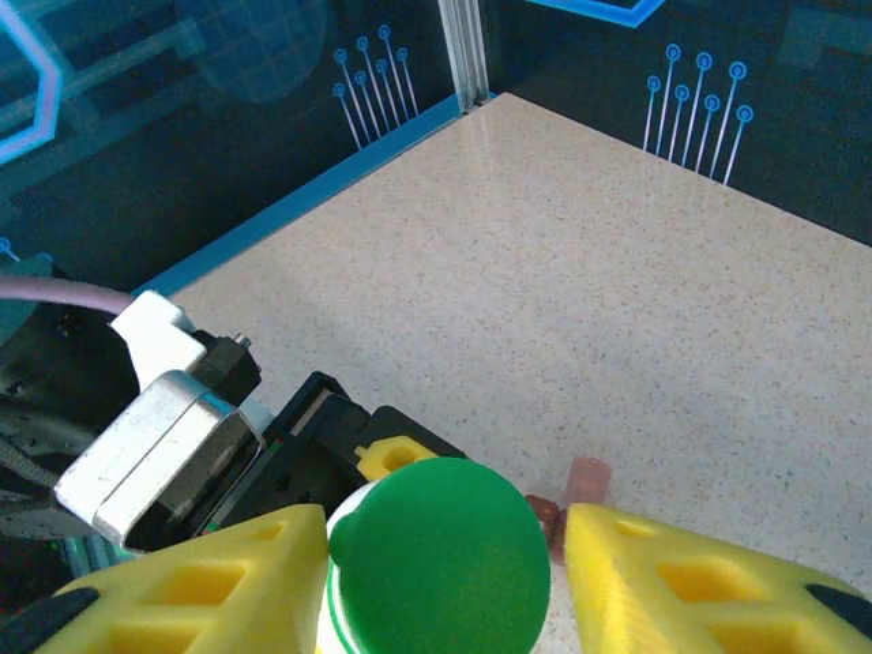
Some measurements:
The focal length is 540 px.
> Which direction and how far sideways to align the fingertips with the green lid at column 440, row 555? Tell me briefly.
Close to 0.1 centimetres to the left.
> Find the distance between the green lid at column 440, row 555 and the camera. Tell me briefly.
Its depth is about 8.6 centimetres.
